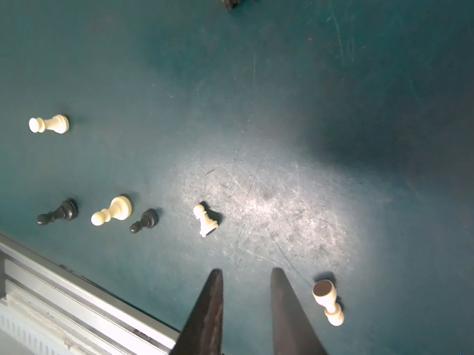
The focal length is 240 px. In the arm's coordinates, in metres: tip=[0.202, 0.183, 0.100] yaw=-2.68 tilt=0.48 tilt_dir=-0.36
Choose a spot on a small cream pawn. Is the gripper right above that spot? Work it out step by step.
Small cream pawn: pixel (324, 292)
Where the gripper would land: (280, 207)
Gap right in the picture ~ 0.035 m
Gap up in the picture ~ -0.052 m
Picture right, in the arm's axes = (cos(yaw), sin(yaw)) = (cos(-2.68), sin(-2.68)) = (-0.895, -0.445)
Picture up, in the arm's axes = (-sin(yaw), cos(yaw)) = (0.445, -0.895)
Move = gap right * picture right + gap up * picture up = 0.035 * (-0.895, -0.445) + (-0.052) * (0.445, -0.895) = (-0.054, 0.031) m
Target = tip + move = (0.202, 0.183) + (-0.054, 0.031) = (0.148, 0.214) m
Distance to move = sqrt((-0.054)**2 + 0.031**2) = 0.062 m
Lined up (within 0.02 m)? 0.062 >= 0.02, so no
